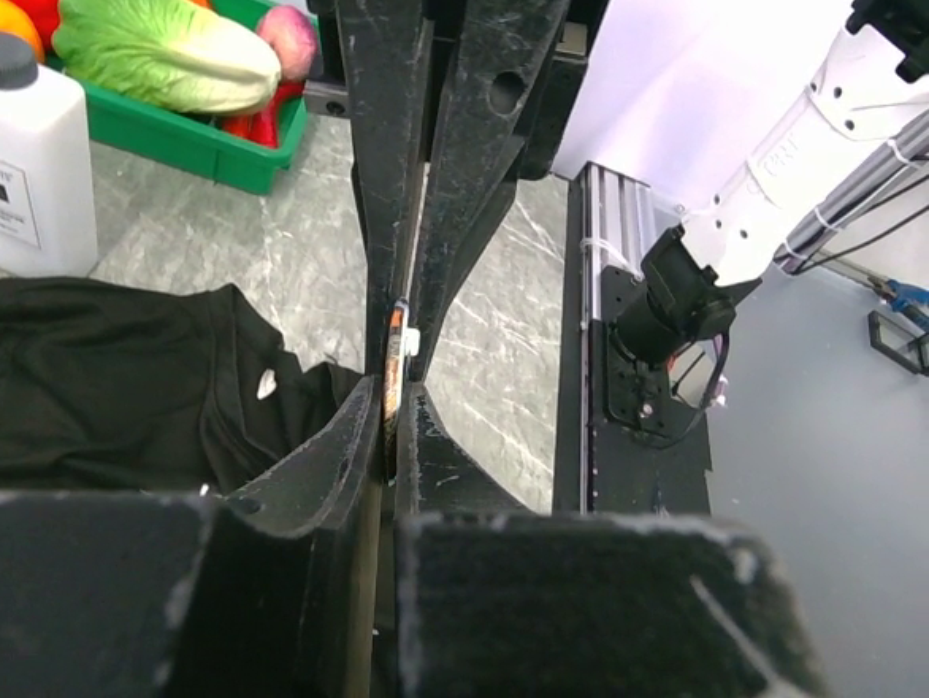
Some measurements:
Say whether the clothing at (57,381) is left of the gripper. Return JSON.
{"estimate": true}
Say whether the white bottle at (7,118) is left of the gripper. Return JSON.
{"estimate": true}
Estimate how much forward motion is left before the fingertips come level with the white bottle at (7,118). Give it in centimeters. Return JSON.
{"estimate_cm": 21.7}
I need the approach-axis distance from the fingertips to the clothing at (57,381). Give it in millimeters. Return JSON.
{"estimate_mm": 146}
